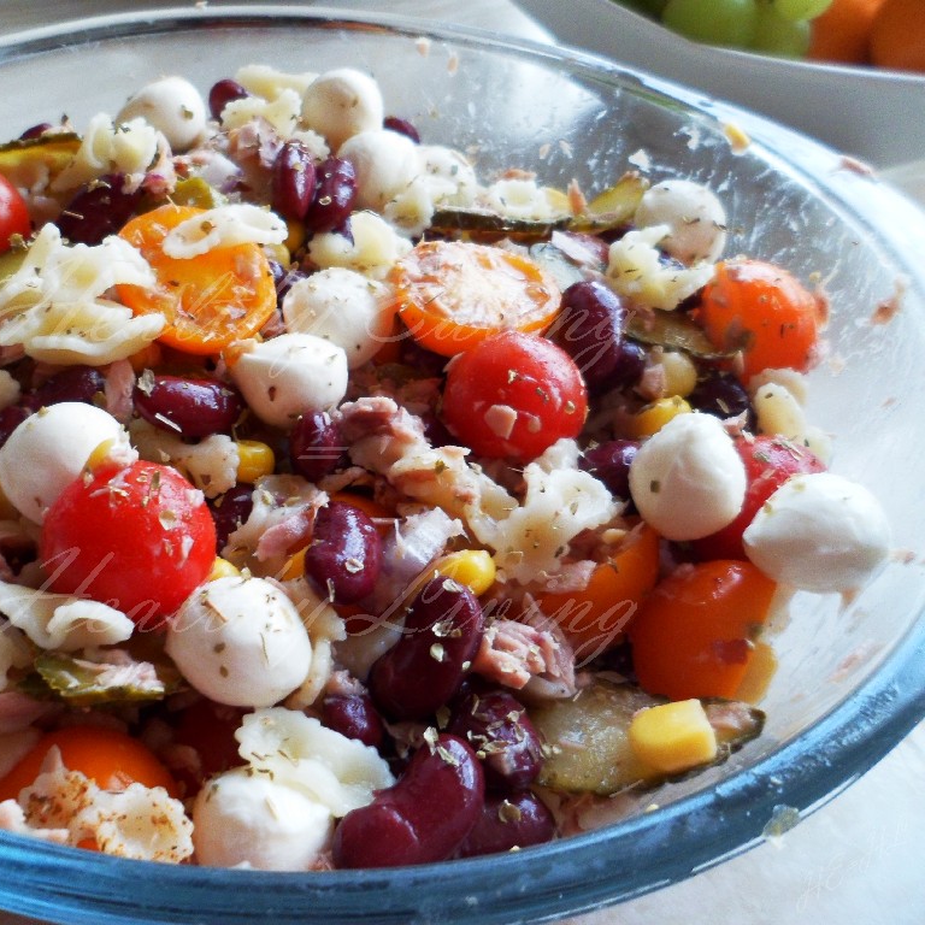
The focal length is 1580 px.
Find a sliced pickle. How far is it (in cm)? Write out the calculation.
Position in the image: (606, 737)
Edges: (545, 746), (764, 720)
Size in the image = sqrt((764 - 545)**2 + (746 - 720)**2) = 221 px
Real size ~ 2.9 cm
Distance = focal length * real size / size in the image = 1580 * 2.9 / 221 = 20.7 cm
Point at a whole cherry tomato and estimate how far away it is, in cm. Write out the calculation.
Position in the image: (130, 541)
Edges: (43, 535), (213, 546)
Size in the image = sqrt((213 - 43)**2 + (546 - 535)**2) = 170 px
Real size ~ 2.3 cm
Distance = focal length * real size / size in the image = 1580 * 2.3 / 170 = 21.4 cm
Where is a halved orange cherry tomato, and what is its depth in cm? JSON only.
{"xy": [84, 759], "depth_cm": 20.3}
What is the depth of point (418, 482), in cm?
22.5
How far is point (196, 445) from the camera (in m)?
0.231
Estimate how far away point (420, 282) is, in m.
0.252
